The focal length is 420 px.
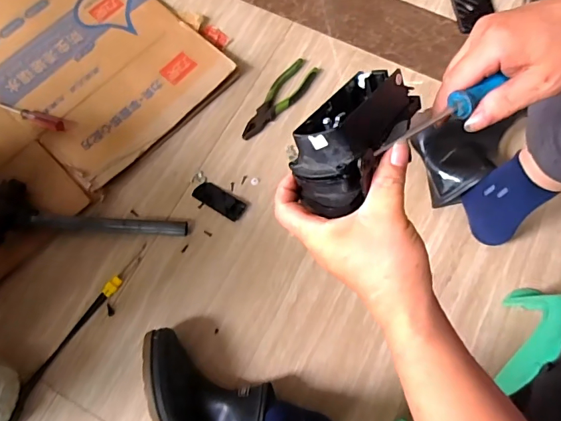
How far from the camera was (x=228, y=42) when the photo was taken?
87.2 centimetres

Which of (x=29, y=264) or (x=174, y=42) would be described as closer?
(x=29, y=264)

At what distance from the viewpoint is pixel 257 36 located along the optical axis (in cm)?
87.2

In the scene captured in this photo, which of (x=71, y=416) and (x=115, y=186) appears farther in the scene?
(x=115, y=186)

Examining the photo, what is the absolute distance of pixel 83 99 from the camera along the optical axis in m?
0.815

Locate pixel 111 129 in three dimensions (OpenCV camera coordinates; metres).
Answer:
(-0.317, -0.153, 0.792)

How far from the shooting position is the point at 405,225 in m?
0.285

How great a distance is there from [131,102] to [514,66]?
687 mm

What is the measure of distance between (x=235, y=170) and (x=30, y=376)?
47.5cm

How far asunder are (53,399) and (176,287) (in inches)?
10.06

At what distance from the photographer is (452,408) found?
260 mm

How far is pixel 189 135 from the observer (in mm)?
789

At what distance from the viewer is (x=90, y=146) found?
2.567 feet

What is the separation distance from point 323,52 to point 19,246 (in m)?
0.678

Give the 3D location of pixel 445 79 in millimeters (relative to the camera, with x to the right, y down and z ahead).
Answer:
(136, -108, 347)

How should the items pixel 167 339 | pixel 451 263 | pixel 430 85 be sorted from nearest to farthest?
1. pixel 167 339
2. pixel 451 263
3. pixel 430 85

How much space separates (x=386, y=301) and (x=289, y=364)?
43.1 centimetres

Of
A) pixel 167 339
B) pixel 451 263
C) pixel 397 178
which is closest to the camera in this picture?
pixel 397 178

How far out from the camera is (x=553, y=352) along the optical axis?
0.486m

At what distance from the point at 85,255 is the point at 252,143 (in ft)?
1.169

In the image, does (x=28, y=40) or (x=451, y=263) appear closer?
(x=451, y=263)

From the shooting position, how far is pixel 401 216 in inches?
11.28

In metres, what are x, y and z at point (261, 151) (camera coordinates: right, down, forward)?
(-0.036, -0.111, 0.796)
